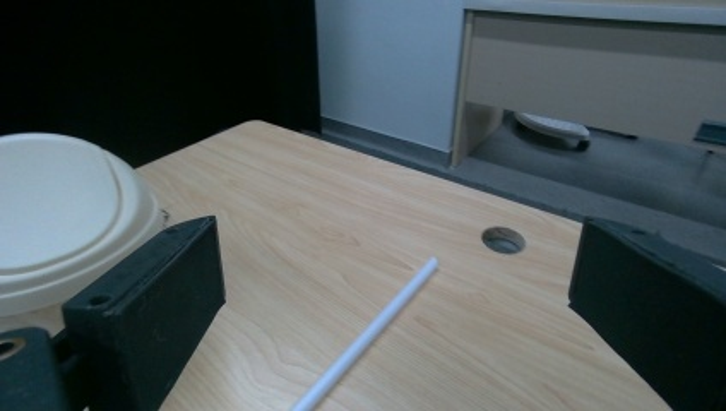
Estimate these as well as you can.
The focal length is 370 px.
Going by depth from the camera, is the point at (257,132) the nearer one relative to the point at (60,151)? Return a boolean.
False
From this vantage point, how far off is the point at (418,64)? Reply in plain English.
Roughly 62.6 inches.
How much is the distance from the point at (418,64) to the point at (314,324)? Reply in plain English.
~57.5 inches
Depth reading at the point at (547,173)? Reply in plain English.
It's 65.5 inches away.
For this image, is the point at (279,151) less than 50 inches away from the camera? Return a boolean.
True
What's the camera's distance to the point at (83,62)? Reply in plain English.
Looks like 47.3 inches.
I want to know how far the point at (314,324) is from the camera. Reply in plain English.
I'd say 13.8 inches.
